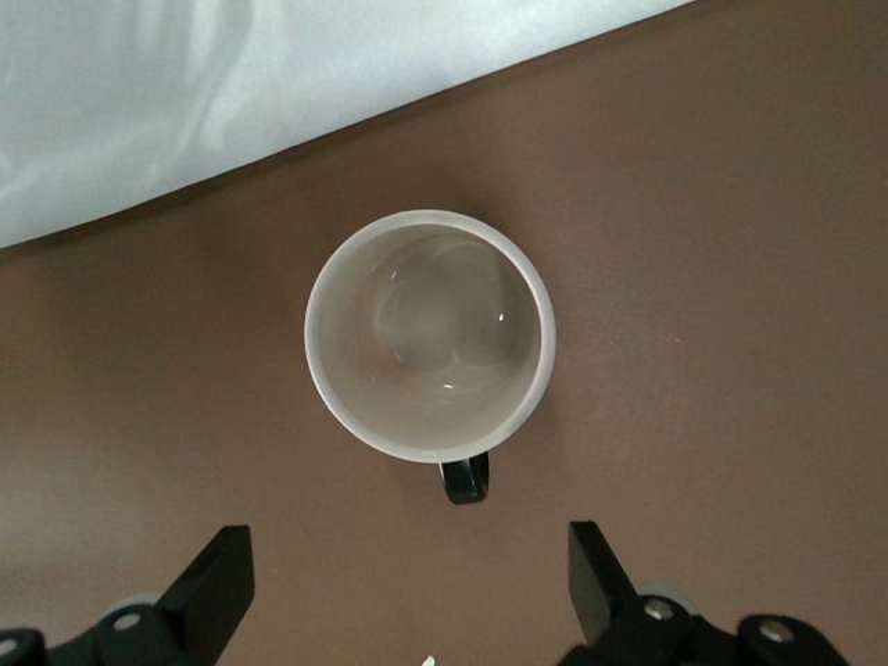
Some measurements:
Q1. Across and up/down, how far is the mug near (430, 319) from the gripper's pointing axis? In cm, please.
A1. right: 0.3 / up: 5.3

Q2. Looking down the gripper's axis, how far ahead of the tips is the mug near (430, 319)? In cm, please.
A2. 12.9

